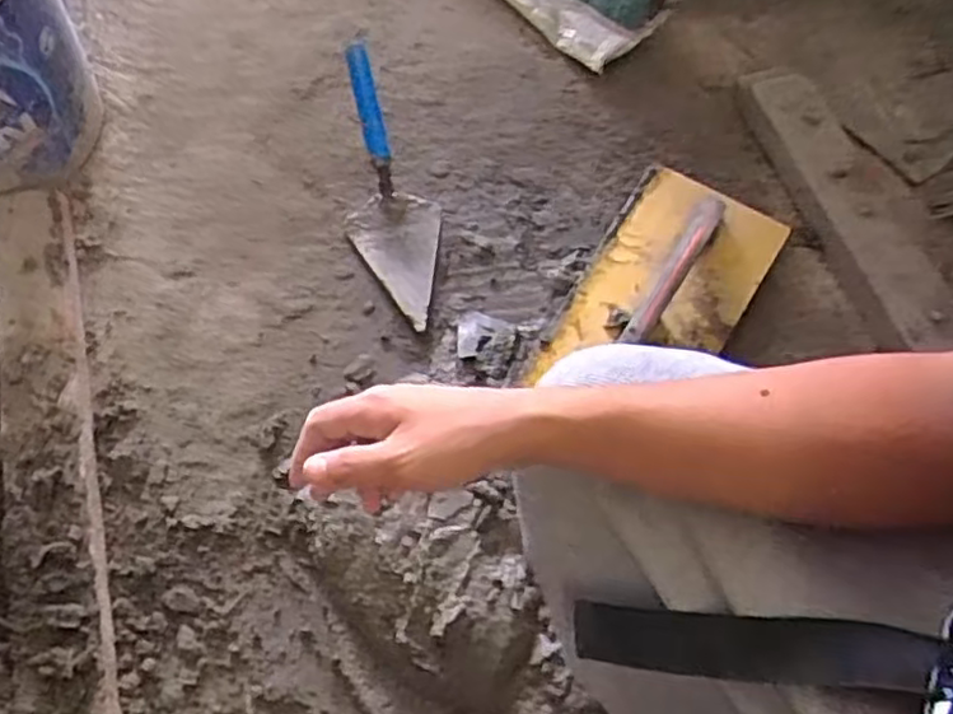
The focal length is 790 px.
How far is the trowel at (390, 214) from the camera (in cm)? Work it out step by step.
Edges: (354, 41), (423, 332)
True size ≈ 32.5 cm
Size in the image = sqrt((423 - 354)^2 + (332 - 41)^2) = 299 px
Depth = focal length * true size / size in the image = 790 * 32.5 / 299 = 85.9 cm
